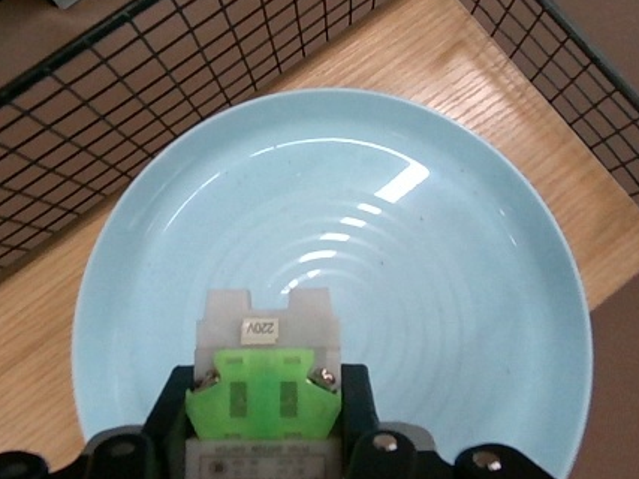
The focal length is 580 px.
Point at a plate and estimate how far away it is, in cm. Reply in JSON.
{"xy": [356, 193], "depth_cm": 23.6}
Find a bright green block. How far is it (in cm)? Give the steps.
Location: (264, 397)
Endpoints: (187, 394), (338, 394)
Span in the image = 338 − 187 = 151 px
True span ≈ 3.6 cm
Distance = focal length × true span / span in the image = 580 × 3.6 / 151 = 13.8 cm
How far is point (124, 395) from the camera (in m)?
0.214
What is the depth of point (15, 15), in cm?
43.3
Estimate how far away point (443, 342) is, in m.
0.225
